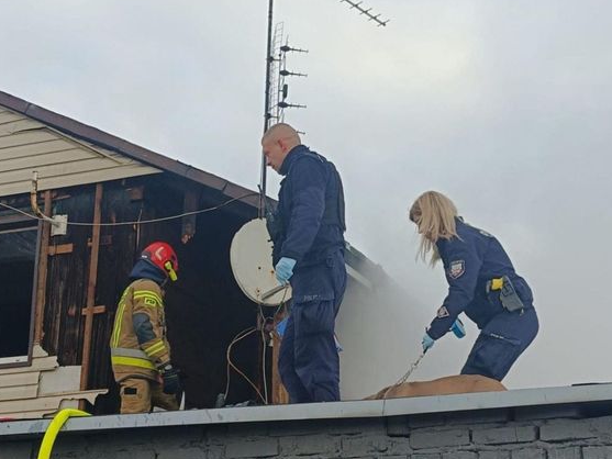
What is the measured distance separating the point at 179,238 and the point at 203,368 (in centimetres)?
126

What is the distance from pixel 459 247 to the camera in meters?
7.62

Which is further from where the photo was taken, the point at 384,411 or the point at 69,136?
the point at 69,136

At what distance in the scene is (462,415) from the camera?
21.4ft

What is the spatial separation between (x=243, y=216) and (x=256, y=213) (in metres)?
0.35

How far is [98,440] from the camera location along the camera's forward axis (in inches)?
290

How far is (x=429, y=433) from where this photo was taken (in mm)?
6591

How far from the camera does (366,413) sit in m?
6.63

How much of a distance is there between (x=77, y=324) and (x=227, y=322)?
1.62m

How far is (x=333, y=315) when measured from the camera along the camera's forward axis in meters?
7.91

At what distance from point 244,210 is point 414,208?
345 centimetres

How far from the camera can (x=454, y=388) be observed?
7.03 m

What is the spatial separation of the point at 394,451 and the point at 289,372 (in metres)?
1.53

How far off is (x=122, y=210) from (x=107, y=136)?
28.5 inches

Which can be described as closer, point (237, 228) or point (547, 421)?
point (547, 421)

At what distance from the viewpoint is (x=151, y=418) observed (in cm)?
713

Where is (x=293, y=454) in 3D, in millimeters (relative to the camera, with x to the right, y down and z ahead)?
(-70, 1304, 6854)

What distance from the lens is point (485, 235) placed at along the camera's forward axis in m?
7.84

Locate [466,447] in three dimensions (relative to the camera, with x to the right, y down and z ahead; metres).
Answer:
(0.88, 1.20, 6.49)

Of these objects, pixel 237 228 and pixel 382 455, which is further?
pixel 237 228

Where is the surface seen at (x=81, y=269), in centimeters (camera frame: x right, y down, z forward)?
(-206, 37, 1089)
